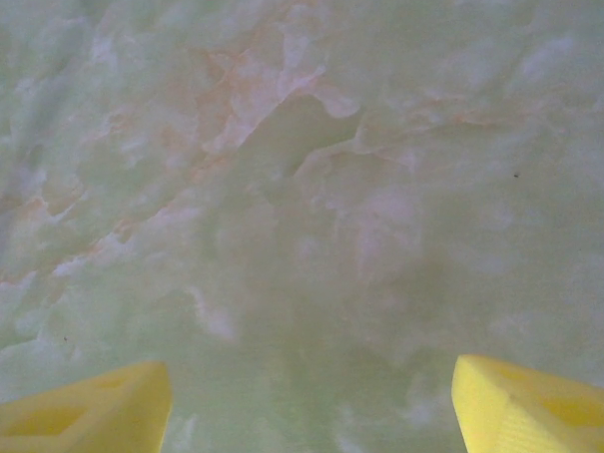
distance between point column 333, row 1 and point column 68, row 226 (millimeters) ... 147
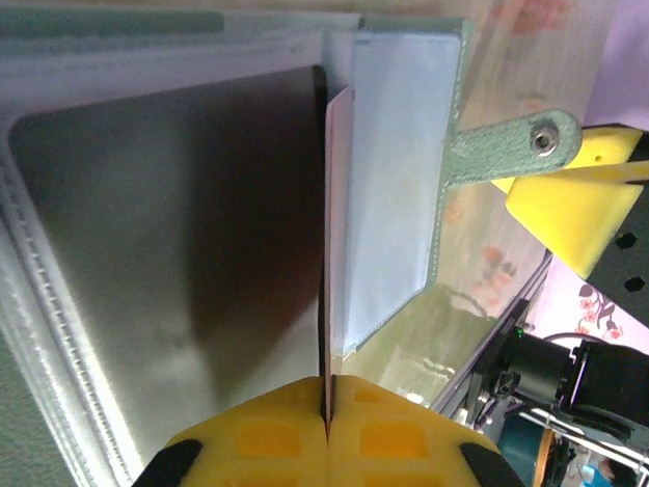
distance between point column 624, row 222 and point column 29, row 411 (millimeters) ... 162
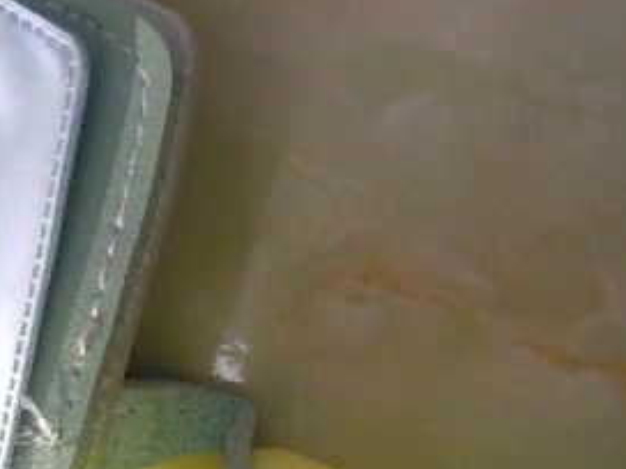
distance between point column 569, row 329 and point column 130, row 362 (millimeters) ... 46
